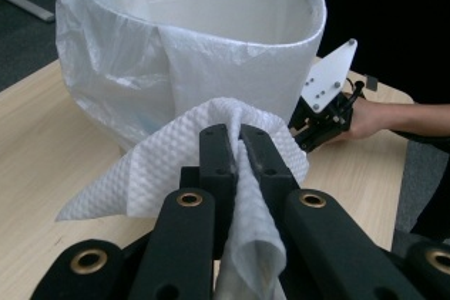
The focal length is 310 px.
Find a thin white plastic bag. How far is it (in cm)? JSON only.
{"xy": [185, 31], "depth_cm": 21.9}
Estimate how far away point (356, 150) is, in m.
0.499
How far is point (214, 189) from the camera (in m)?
0.081
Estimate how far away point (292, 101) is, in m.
0.284
